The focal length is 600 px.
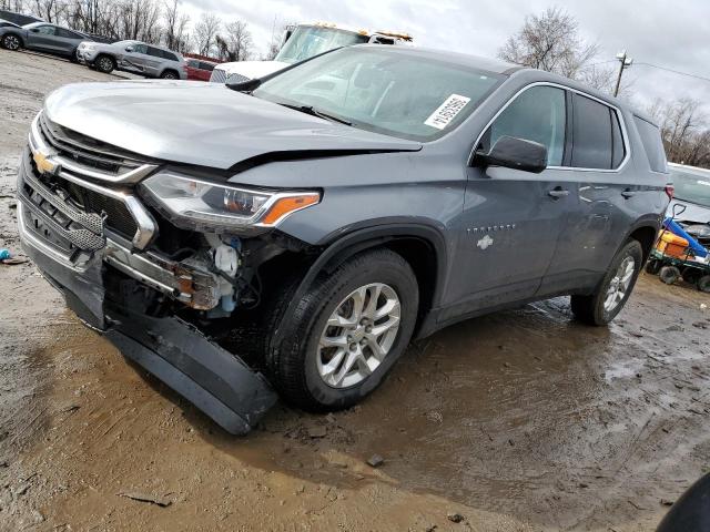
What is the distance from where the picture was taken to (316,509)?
7.86 ft

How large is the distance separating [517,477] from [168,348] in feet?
5.70

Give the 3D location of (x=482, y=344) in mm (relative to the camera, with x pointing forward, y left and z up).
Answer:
(4398, -926, -570)

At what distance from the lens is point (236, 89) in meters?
3.88

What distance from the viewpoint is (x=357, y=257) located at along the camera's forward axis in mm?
2736

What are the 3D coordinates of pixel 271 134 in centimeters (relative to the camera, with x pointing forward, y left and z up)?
(259, 36, 56)

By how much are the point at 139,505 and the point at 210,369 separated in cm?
57

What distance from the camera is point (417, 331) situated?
3305 millimetres

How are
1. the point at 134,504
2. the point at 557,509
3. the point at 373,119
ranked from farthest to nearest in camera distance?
the point at 373,119, the point at 557,509, the point at 134,504

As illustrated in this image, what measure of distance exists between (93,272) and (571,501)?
7.75ft

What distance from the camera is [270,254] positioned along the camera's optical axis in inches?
98.0

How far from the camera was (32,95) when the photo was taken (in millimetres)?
12766

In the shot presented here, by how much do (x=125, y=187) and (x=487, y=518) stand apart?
2034 millimetres

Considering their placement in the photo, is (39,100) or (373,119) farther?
(39,100)

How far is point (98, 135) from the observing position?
2.52 metres

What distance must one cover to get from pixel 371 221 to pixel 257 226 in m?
0.54

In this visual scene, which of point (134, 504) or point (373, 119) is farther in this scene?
point (373, 119)

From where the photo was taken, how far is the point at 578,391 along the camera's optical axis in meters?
4.00

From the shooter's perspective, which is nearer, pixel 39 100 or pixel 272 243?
pixel 272 243

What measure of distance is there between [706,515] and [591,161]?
308 cm

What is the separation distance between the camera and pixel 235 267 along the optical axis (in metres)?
2.47

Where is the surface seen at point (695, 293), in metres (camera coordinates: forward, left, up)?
(8.16, -4.59, -0.37)

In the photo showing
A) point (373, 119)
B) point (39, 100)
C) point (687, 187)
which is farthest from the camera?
point (39, 100)
